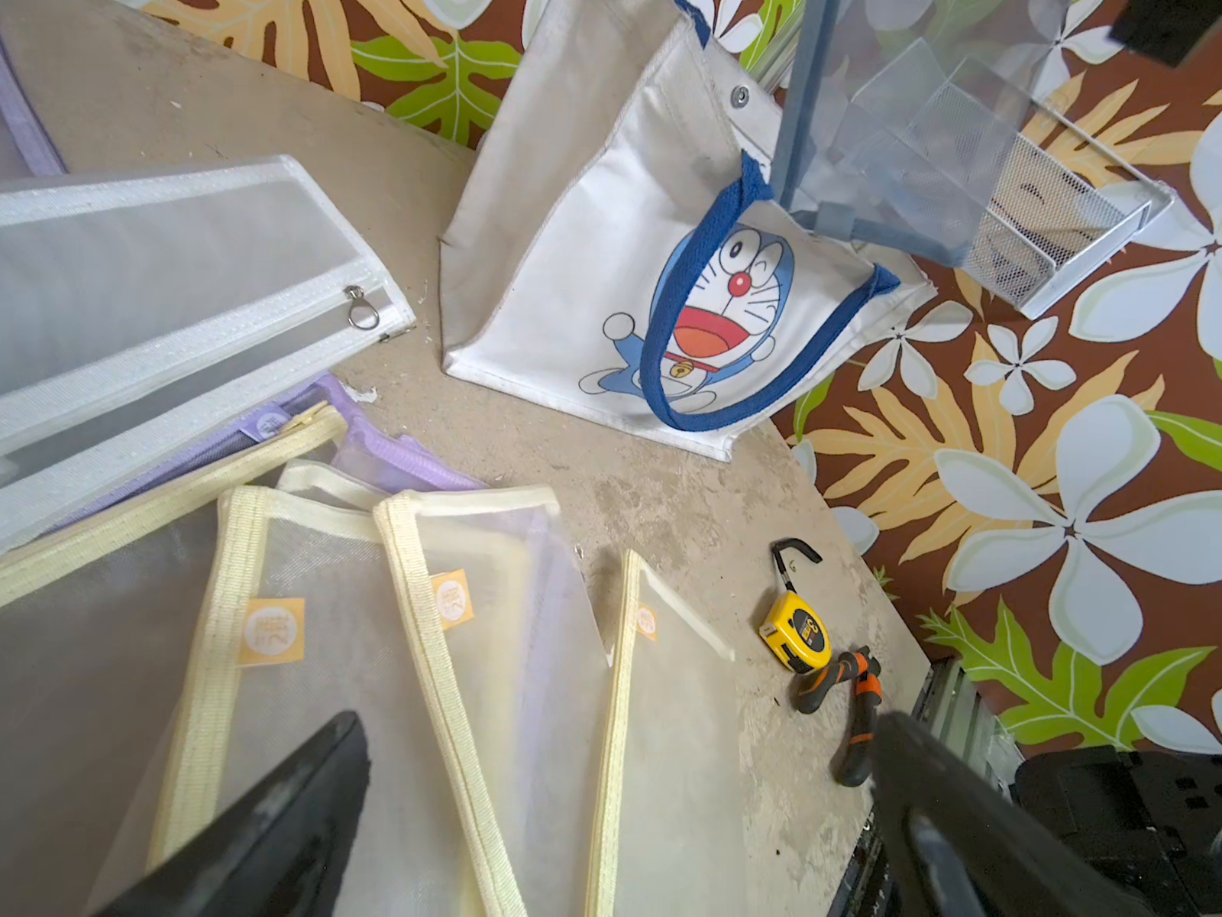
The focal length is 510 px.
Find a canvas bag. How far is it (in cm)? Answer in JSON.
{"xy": [617, 227], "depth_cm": 31.0}
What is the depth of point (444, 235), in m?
0.425
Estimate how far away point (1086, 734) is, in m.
0.564
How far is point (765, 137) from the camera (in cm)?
42.2
